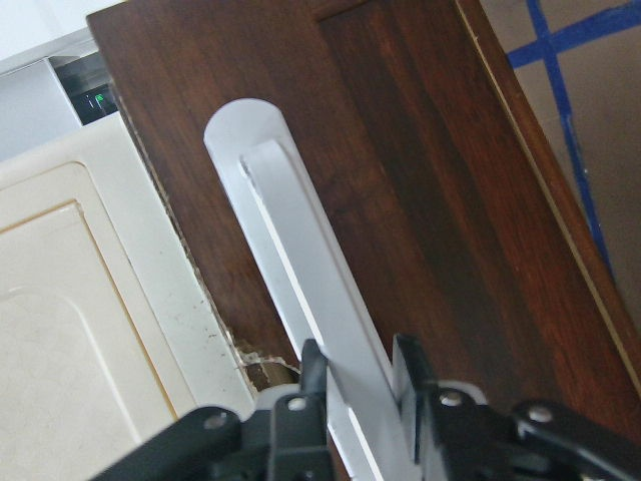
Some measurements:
Work out how far the point at x=498, y=283 is from the spot at x=431, y=180. (Unit: millimeters) No need to be exact. Answer: 67 mm
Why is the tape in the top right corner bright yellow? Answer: The tape in the top right corner is blue, not yellow.
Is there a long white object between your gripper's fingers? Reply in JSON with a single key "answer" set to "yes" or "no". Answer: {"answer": "yes"}
Between the point at x=222, y=422 and the point at x=470, y=175, which is at greater depth? Answer: the point at x=470, y=175
How long would a straight line from the point at x=572, y=136 to the point at x=222, y=422 be in millimeters? No need to be exact. Answer: 226 mm
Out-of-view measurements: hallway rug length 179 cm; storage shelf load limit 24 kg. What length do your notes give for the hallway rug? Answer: The hallway rug is listed as 179 cm long.
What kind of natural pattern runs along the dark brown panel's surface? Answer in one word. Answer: Grain
